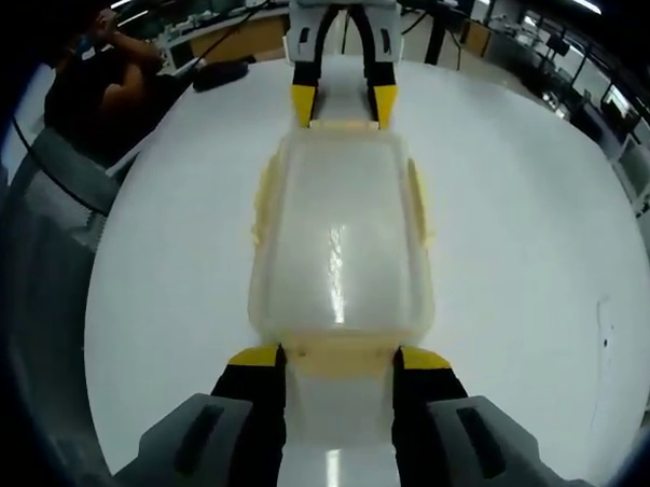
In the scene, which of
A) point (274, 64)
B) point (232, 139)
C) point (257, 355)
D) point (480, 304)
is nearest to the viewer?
point (257, 355)

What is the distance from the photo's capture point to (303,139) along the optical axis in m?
0.185

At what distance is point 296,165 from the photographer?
0.172 metres

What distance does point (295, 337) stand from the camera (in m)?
0.117

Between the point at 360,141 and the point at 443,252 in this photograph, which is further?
the point at 360,141

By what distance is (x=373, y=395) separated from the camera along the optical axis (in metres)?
0.108

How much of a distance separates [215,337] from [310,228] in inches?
3.77

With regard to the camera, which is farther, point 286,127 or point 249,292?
point 286,127

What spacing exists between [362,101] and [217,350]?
10.80 inches

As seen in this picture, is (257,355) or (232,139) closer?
(257,355)

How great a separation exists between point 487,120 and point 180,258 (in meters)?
0.382

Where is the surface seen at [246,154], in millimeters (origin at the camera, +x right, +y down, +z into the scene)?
(-73, -82, 192)

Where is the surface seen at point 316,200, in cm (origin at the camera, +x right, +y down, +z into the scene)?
(-0.6, -2.9, 15.6)

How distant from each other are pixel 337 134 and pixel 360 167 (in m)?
0.042

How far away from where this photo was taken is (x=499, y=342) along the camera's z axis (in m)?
0.112

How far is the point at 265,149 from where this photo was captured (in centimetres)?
19.3

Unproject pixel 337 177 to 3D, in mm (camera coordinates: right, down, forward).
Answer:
(9, -49, 165)

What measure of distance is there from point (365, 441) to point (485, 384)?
0.086 metres

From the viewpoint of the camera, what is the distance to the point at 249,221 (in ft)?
0.526

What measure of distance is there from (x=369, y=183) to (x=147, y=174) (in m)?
0.247

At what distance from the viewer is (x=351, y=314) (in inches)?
4.81

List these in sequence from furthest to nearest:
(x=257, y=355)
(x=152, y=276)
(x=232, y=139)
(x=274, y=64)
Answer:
1. (x=274, y=64)
2. (x=232, y=139)
3. (x=152, y=276)
4. (x=257, y=355)

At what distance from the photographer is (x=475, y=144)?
0.629 feet
